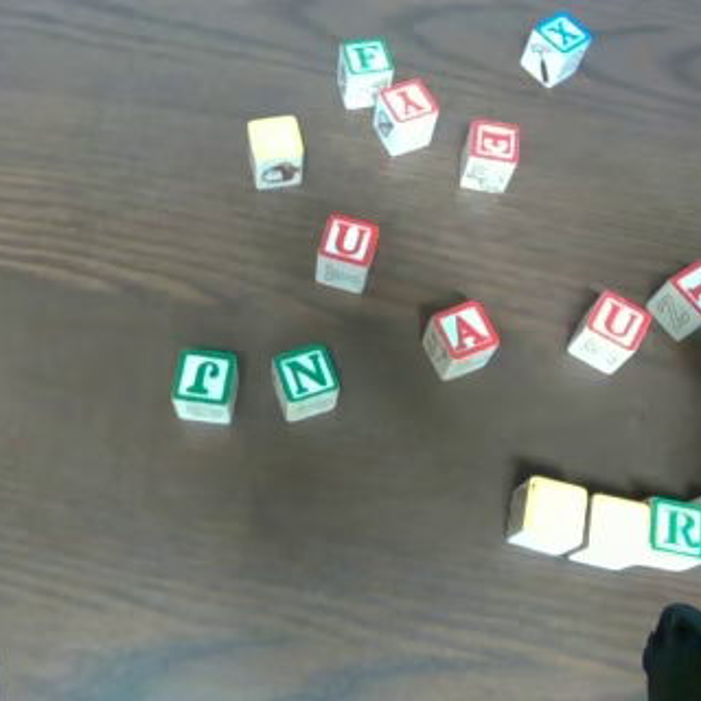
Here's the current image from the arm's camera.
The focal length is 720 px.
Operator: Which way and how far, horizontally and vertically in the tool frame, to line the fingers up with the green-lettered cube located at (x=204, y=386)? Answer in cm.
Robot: 6 centimeters left, 9 centimeters down
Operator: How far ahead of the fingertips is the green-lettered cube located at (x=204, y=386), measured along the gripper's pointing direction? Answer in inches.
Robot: Roughly 10 inches
